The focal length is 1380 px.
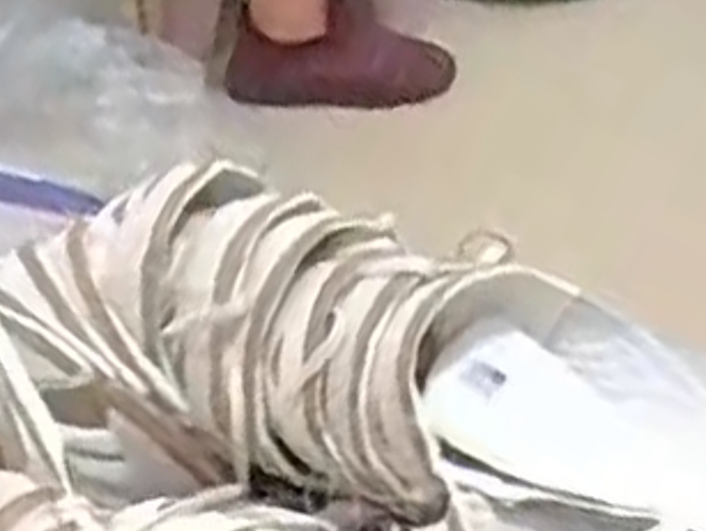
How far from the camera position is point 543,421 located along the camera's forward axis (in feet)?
2.566

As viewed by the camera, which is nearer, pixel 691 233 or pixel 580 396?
pixel 580 396

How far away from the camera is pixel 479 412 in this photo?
774mm

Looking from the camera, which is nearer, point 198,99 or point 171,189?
point 171,189

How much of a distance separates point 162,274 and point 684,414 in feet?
0.996

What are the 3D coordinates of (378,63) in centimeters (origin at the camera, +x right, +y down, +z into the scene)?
(2.7, -22.0, 153.6)

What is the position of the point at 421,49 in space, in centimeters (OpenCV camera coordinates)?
(7.3, -23.1, 151.5)

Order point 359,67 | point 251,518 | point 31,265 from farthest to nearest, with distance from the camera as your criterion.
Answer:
point 359,67 → point 31,265 → point 251,518

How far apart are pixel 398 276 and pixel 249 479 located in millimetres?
133

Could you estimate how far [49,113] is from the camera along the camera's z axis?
54.14 inches

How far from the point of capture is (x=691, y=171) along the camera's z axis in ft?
4.965

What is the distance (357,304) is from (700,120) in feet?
2.566

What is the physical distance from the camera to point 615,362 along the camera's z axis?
2.527 feet

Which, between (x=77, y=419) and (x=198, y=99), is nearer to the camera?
(x=77, y=419)

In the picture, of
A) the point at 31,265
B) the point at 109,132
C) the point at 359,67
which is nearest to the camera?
the point at 31,265

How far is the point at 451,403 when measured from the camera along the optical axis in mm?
778

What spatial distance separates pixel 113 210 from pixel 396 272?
0.508ft

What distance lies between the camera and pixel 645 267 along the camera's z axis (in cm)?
178.2

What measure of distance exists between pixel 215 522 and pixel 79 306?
0.141 meters

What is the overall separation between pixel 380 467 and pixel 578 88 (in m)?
1.026

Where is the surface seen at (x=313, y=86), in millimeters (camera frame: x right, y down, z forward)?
(-45, -201, 1576)

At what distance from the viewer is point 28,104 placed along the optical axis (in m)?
1.397

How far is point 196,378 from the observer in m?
0.709
